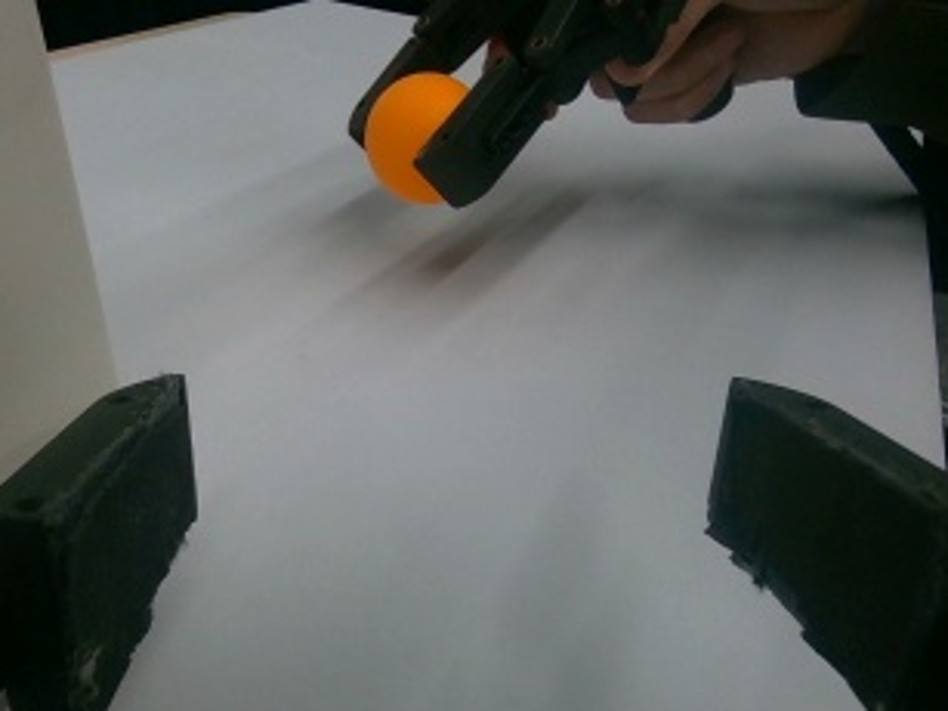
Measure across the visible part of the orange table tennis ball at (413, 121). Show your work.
True size: about 3.8 cm
Edge pixels: (398, 192), (425, 71)
Size in pixels = sqrt((425 - 398)^2 + (192 - 71)^2) = 124 px
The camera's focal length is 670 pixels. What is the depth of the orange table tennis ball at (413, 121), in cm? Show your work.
Depth = focal length * true size / size in pixels = 670 * 3.8 / 124 = 20.5 cm
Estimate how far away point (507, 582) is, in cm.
14.7
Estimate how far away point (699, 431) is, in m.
0.189
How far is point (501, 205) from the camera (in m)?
0.302
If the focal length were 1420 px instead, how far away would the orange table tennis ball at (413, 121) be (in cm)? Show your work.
Depth = focal length * true size / size in pixels = 1420 * 3.8 / 124 = 43.5 cm
